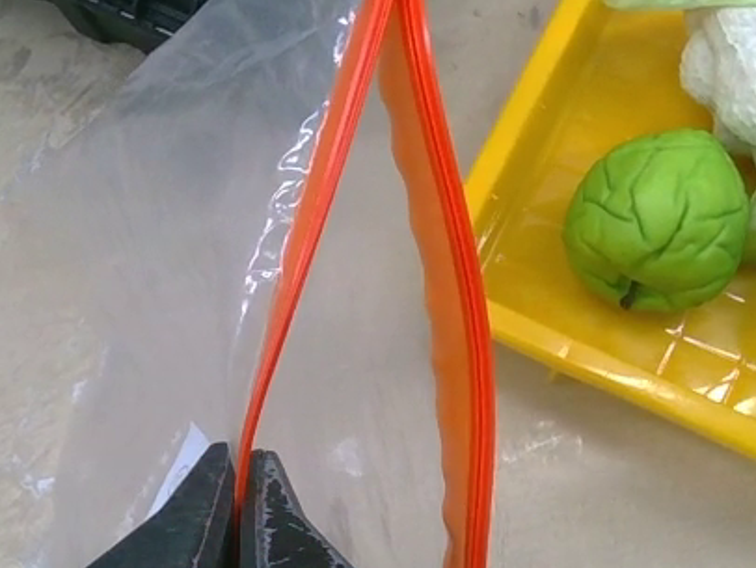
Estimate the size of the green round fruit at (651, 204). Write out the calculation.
Physical size ≈ 6.8 cm
Endpoints: (632, 140), (682, 307)
Size in pixels = √((682 - 632)² + (307 - 140)²) = 174 px
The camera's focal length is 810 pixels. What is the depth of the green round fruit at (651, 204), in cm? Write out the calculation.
Distance from the camera = focal length · physical size / size in pixels = 810 · 6.8 / 174 = 31.7 cm
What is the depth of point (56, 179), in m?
0.42
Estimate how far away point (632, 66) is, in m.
0.38
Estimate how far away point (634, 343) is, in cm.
34.7
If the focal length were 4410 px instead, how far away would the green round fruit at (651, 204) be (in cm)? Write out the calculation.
Distance from the camera = focal length · physical size / size in pixels = 4410 · 6.8 / 174 = 172.3 cm
